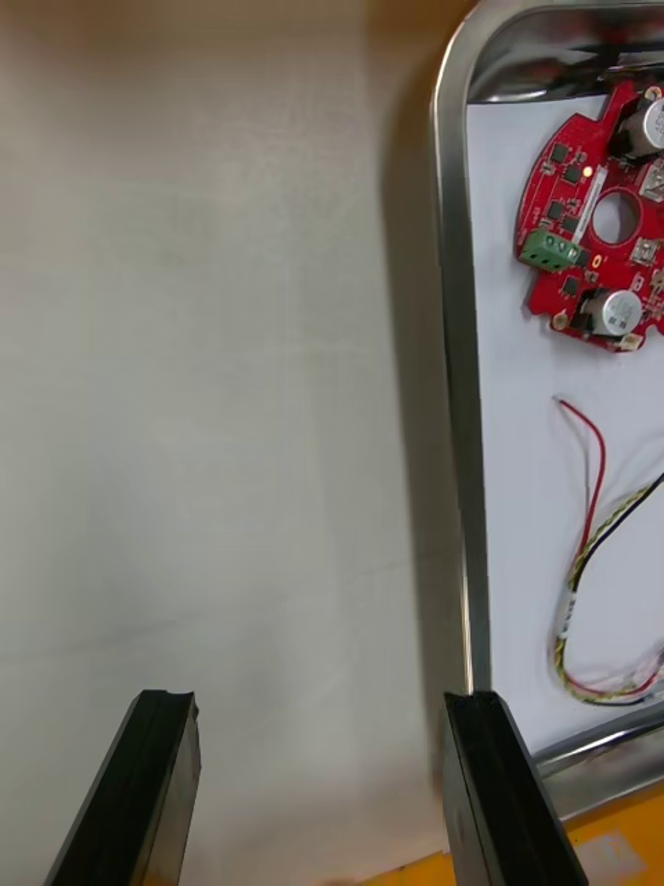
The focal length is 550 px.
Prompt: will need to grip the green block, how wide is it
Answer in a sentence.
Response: It measures about 1.3 centimetres.

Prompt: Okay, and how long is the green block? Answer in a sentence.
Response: I make the green block about 1.9 centimetres.

